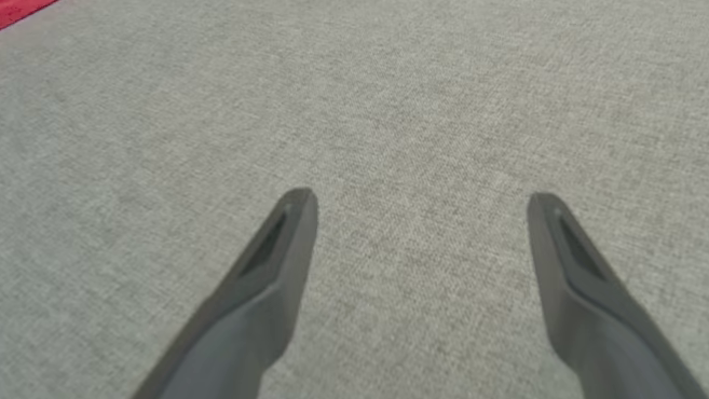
### Find the distance between pixel (x=222, y=243) and the camera.
A) 0.24m B) 0.16m C) 0.36m
B

### Find the distance between pixel (x=708, y=244) and the camera.
A) 0.05m B) 0.03m C) 0.08m D) 0.13m
D

### Find the distance between pixel (x=107, y=366) and the camera.
A) 0.08m B) 0.14m
B

### Find the distance between pixel (x=153, y=274) and the camera.
A) 0.15m B) 0.10m
A

### Find the distance between pixel (x=131, y=230) and the camera.
A) 0.08m B) 0.04m C) 0.17m D) 0.37m
C

### Find the distance between pixel (x=57, y=375) and the camera.
A) 0.34m B) 0.14m C) 0.22m
B

### please estimate depth for pixel (x=410, y=326)
A) 0.13m B) 0.18m C) 0.09m
A

